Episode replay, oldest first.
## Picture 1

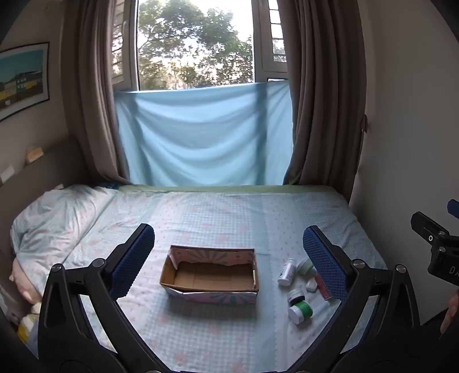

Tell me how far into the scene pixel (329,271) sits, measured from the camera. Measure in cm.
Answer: 7.5
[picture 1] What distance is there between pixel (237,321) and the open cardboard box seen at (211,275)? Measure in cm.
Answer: 21.1
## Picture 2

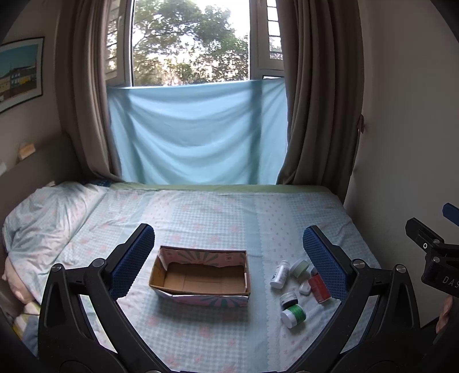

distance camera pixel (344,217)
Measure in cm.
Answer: 78.7
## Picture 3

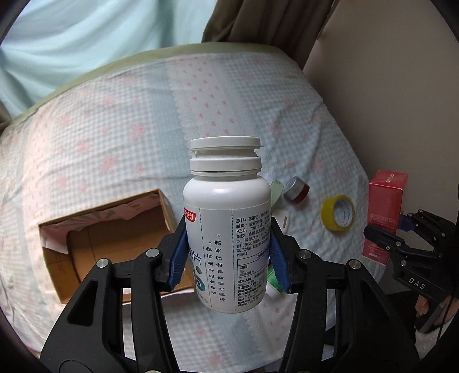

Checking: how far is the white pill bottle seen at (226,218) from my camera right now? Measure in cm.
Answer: 7.5
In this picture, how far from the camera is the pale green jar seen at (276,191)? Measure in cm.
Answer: 34.4
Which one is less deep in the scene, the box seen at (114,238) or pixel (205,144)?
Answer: pixel (205,144)
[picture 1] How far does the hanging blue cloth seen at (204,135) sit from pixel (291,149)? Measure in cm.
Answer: 62.0
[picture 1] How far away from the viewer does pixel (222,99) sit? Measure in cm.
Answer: 106.9
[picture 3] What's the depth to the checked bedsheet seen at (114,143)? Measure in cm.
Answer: 36.9
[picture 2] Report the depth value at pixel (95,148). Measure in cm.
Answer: 93.7
